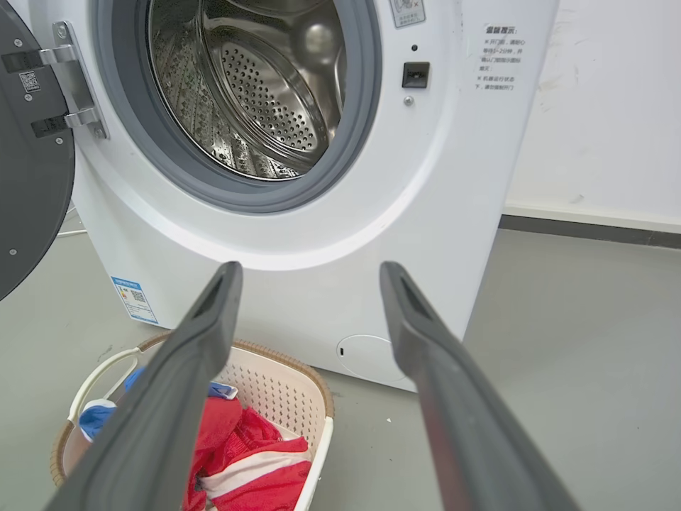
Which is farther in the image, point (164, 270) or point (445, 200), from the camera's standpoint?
point (164, 270)

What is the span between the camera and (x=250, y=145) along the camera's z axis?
0.754 metres

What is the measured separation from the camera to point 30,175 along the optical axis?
38.4 cm

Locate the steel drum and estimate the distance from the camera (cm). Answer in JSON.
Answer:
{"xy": [258, 92], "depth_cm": 73.3}

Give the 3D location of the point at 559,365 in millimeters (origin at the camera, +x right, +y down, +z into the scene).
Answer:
(383, 194, 650)

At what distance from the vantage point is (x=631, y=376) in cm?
63.2

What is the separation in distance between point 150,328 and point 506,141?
28.15 inches

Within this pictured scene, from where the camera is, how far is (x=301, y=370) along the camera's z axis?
0.461m

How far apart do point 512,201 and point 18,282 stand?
40.85 inches

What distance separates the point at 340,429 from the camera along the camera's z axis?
551mm

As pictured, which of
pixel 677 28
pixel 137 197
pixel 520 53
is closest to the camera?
pixel 520 53

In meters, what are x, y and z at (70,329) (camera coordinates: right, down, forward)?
(-0.589, 0.163, 0.703)

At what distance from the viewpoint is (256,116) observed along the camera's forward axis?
0.760 metres

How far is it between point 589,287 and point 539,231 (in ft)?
0.717

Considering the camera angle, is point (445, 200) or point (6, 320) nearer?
point (445, 200)

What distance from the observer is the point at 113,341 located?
0.676 meters

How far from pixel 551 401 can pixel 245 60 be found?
33.20 inches

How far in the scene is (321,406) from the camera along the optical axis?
0.432 meters
